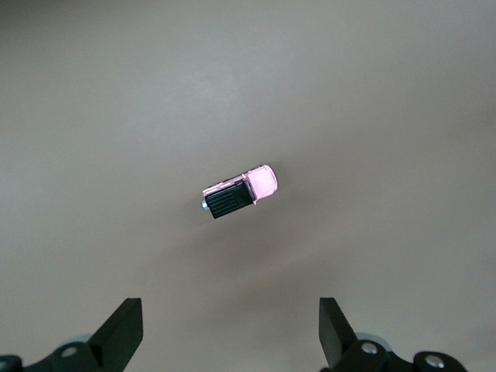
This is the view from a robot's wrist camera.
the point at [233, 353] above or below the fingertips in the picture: below
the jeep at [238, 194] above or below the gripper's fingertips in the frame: above
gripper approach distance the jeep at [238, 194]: 13.1 in
